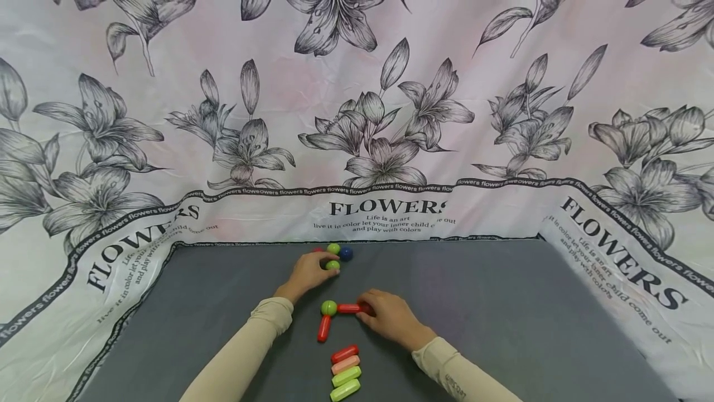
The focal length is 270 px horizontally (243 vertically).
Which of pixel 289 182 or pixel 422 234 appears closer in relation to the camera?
pixel 289 182

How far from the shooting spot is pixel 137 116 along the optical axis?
470 millimetres

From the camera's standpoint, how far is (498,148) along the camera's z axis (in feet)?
2.163

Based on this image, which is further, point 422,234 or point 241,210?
point 422,234

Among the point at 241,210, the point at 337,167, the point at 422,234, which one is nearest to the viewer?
the point at 337,167

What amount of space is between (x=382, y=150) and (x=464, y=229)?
354 millimetres

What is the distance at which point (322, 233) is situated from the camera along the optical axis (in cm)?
72.3

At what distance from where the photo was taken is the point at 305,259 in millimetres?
594

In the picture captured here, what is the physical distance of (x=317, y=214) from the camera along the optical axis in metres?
0.677

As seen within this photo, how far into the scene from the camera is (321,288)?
0.629m

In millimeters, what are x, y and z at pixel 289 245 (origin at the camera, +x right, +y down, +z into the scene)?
(-170, 134, 743)

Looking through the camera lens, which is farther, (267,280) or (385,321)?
(267,280)

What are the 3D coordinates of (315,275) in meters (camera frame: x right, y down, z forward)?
(-0.076, 0.173, 0.572)

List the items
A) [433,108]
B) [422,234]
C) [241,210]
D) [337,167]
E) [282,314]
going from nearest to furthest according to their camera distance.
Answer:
[282,314]
[433,108]
[337,167]
[241,210]
[422,234]

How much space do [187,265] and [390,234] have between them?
20.79 inches

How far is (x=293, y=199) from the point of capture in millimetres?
637

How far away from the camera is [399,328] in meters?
0.456

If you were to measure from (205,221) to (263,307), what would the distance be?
319 mm

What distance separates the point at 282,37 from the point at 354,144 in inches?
9.21

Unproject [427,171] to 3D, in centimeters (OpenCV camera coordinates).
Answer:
(16.8, -7.4, 59.4)

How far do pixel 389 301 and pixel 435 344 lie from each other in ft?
0.358

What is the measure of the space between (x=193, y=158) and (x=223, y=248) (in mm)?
302

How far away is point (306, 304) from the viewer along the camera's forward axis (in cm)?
59.3
